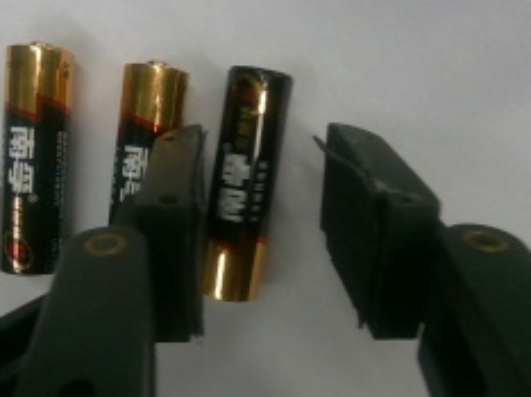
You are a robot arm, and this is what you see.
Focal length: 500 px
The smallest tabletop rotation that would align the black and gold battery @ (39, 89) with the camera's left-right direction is 87°.
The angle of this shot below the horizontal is 83°.
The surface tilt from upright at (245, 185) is 86°.
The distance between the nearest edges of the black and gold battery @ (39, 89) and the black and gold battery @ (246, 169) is 3.1 centimeters.
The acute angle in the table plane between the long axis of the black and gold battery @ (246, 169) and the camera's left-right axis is 81°.
